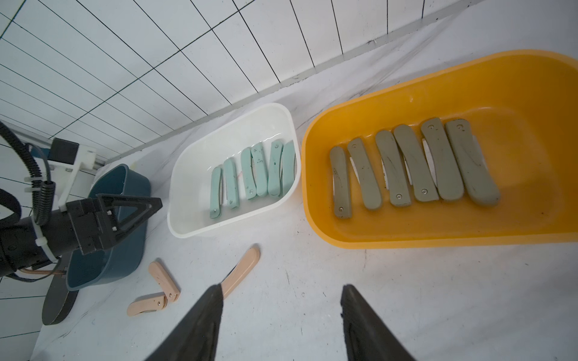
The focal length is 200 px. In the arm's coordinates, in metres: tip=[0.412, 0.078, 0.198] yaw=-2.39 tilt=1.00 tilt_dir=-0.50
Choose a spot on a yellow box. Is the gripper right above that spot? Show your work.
Yellow box: pixel (512, 92)
Spot straight below the gripper: (349, 292)
Error right in the image ≈ 0.195 m
Error up in the image ≈ 0.175 m
Image right, in the arm's axes = (cos(yaw), sin(yaw)) = (cos(-2.39), sin(-2.39)) = (-0.731, -0.683)
Image up, in the arm's axes = (-sin(yaw), cos(yaw)) = (0.683, -0.731)
Move = error right × image right + error up × image up = 0.195 × (-0.731, -0.683) + 0.175 × (0.683, -0.731) = (-0.023, -0.261) m
Target = tip + move = (0.412, 0.078) + (-0.023, -0.261) = (0.389, -0.183) m
Length of the move = √((-0.023)² + (-0.261)²) = 0.262 m
Lined up (within 0.02 m)? 0.262 ≥ 0.02, so no
